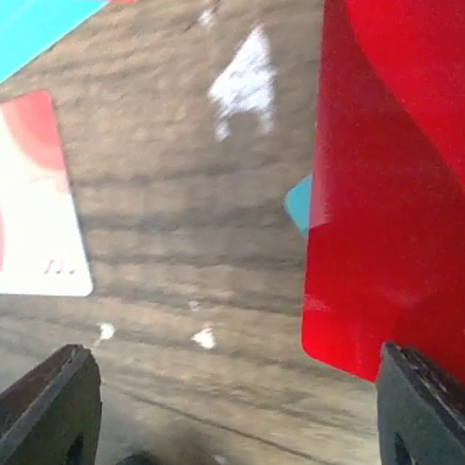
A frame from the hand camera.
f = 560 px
Query: From the camera's view, the space between the white-pink card near (x=3, y=203) and the red credit card near (x=448, y=124) lies on which side of the white-pink card near (x=3, y=203), left or right?
[A] left [B] right
Result: [B]
Query: Which of the red credit card near (x=448, y=124) or the white-pink card near (x=3, y=203) could a straight wire from the camera reach using the shorter length?
[A] the red credit card [B] the white-pink card
Result: [A]
Query: If the white-pink card near (x=3, y=203) were turned to face toward the red credit card near (x=448, y=124), which way would it face in the image, left or right?
[A] right [B] left
Result: [A]
Query: If you ran a tape measure from the lens to each object, which of the white-pink card near (x=3, y=203) or the red credit card near (x=448, y=124) would give the larger reading?
[A] the red credit card [B] the white-pink card
Result: [B]
